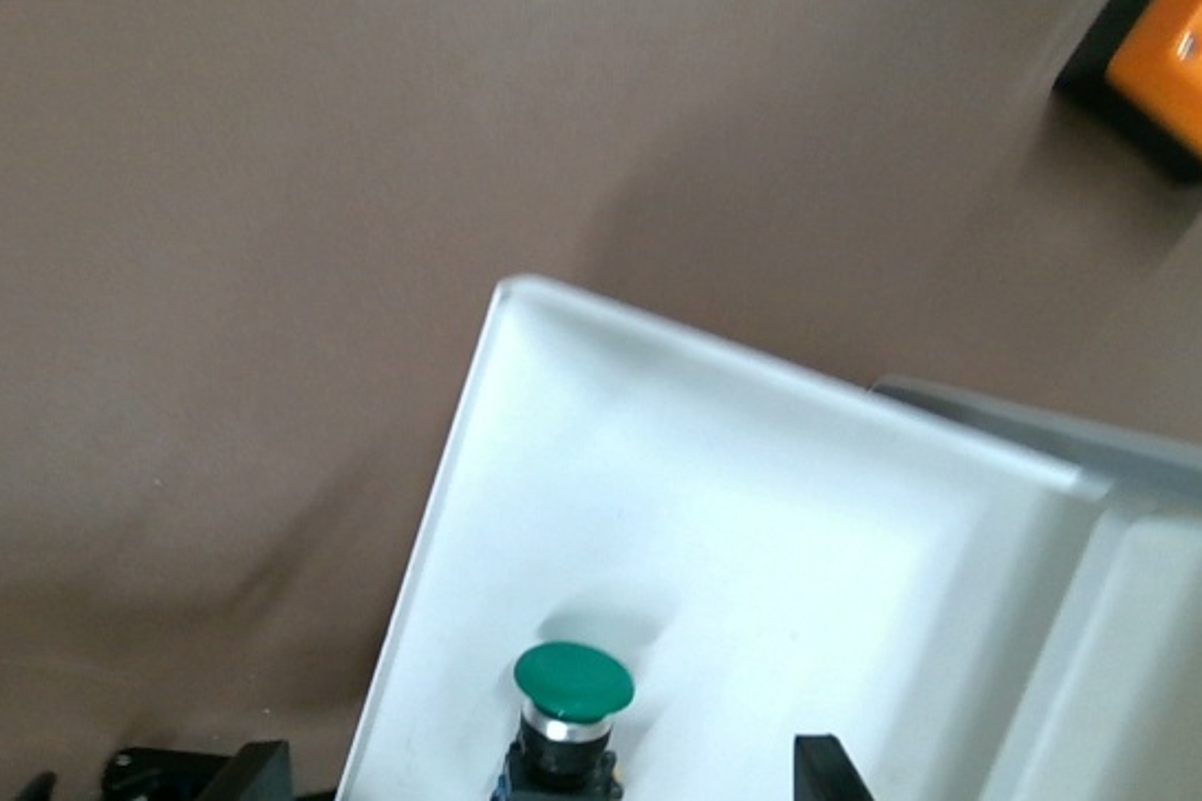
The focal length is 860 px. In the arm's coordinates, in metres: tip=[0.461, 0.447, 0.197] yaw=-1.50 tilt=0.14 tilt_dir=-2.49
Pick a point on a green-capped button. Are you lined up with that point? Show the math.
Green-capped button: pixel (576, 682)
Spot straight below the gripper: (533, 540)
Error right in the picture ≈ 0.012 m
Error up in the picture ≈ -0.039 m
Picture right, in the arm's axes = (cos(yaw), sin(yaw)) = (cos(-1.50), sin(-1.50)) = (0.071, -0.997)
Picture up, in the arm's axes = (-sin(yaw), cos(yaw)) = (0.997, 0.071)
Move = error right × picture right + error up × picture up = 0.012 × (0.071, -0.997) + (-0.039) × (0.997, 0.071) = (-0.038, -0.015) m
Goal = tip + move = (0.461, 0.447) + (-0.038, -0.015) = (0.423, 0.432) m
Length of the move = √((-0.038)² + (-0.015)²) = 0.041 m
Lined up (within 0.02 m)? 0.041 ≥ 0.02, so no
